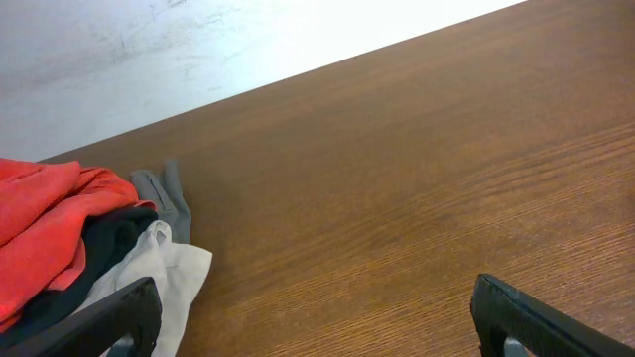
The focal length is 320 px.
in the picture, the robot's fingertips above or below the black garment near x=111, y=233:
below
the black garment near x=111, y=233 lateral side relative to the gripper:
left
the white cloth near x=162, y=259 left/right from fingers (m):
left: 0.13
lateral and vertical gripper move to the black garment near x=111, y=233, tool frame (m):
left: 0.15, then down: 0.07
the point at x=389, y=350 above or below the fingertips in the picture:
below
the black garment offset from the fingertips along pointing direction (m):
0.12
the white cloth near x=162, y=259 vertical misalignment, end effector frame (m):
down: 0.10
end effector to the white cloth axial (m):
0.13
